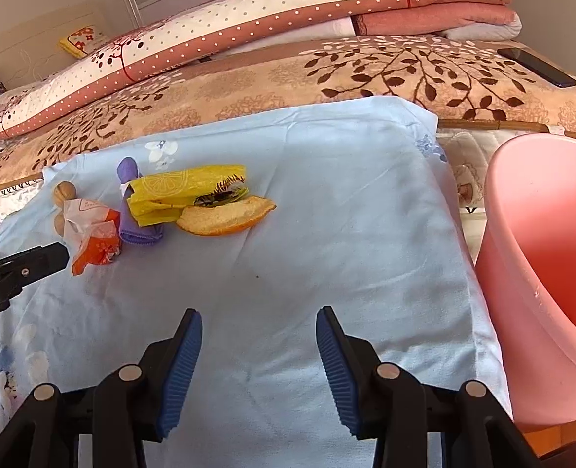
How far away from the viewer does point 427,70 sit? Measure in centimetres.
34.1 cm
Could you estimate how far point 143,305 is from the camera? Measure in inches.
7.2 in
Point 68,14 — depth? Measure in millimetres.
1231 mm
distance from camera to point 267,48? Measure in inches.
20.4 in
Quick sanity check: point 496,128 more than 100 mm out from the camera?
Yep
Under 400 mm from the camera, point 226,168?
Yep
